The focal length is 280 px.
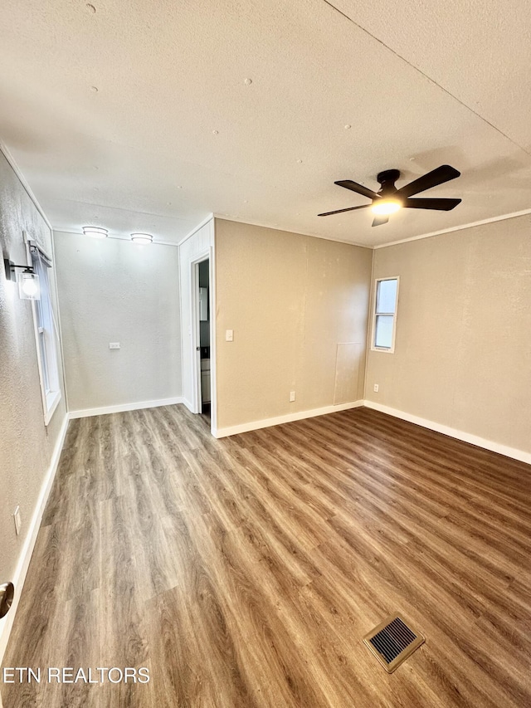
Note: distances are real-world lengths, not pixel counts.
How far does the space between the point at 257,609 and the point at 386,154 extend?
2945 millimetres

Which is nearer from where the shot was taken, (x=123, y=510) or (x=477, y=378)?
(x=123, y=510)

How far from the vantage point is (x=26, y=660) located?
1267mm

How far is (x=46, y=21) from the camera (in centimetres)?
109

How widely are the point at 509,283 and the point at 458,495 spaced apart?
2373 mm

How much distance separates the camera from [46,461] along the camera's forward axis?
248 centimetres

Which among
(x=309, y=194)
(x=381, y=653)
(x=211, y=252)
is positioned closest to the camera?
(x=381, y=653)

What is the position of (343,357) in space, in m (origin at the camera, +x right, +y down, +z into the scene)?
(1.25, 0.05, 4.54)

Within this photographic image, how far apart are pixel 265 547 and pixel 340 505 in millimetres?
762

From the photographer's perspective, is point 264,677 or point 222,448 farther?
point 222,448

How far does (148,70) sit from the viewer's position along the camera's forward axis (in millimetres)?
1318

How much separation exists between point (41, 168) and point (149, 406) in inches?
132

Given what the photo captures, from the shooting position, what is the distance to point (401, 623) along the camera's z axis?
4.77ft

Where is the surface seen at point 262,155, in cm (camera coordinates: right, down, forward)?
(-2, -142, 201)

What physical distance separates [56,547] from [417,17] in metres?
3.37

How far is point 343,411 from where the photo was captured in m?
4.62

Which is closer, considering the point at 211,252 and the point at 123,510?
the point at 123,510

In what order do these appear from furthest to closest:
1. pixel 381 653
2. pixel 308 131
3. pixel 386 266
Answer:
pixel 386 266 → pixel 308 131 → pixel 381 653

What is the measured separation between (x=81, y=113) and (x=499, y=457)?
477cm

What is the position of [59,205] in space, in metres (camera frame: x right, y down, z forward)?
(-2.18, -1.57, 2.98)

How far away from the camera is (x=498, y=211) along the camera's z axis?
303cm

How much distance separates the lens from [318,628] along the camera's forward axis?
1425 millimetres

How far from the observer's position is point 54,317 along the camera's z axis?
3545 millimetres
